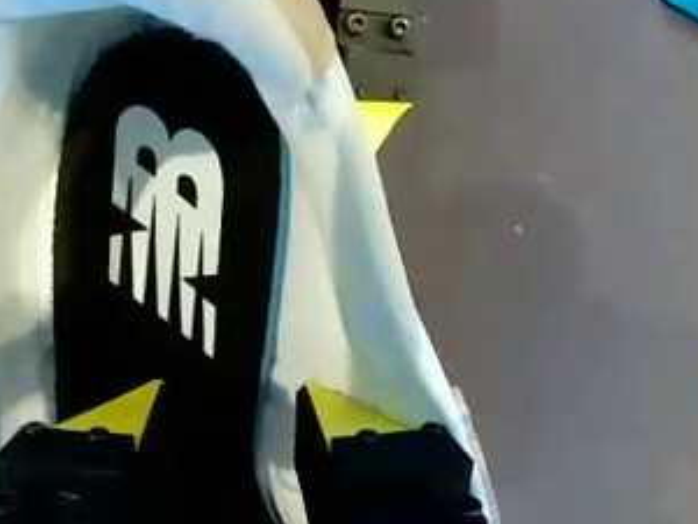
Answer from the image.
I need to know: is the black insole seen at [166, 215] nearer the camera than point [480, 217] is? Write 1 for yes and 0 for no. 1
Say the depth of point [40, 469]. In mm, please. Somewhere near 67 millimeters.
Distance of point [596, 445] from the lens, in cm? About 21.8 centimeters.
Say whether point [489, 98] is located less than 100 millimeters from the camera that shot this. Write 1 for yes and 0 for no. 0
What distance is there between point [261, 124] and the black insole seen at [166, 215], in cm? 3.1 centimeters
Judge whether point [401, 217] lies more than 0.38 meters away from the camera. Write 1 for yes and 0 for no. 0
